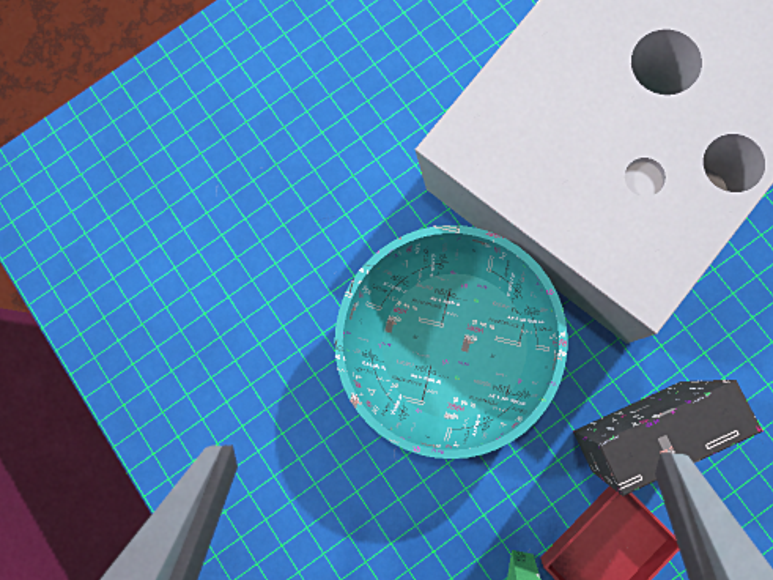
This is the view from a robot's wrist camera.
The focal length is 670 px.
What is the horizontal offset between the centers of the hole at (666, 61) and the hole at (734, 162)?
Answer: 6.8cm
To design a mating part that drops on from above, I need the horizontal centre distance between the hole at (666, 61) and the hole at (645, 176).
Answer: 6.8cm
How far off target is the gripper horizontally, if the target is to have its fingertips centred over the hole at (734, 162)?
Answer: 19.9cm
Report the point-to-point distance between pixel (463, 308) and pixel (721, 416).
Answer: 17.2cm
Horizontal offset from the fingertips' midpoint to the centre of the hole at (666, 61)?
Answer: 22.5cm
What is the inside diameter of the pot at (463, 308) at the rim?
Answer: 12.3cm
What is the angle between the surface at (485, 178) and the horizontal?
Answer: 0 degrees
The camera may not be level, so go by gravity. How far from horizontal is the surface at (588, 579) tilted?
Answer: 0 degrees
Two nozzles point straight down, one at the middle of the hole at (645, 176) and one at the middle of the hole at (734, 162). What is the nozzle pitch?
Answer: 4.9cm
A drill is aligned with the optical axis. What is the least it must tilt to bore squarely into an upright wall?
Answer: 78 degrees
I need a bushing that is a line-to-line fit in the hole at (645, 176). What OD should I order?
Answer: 2.2cm
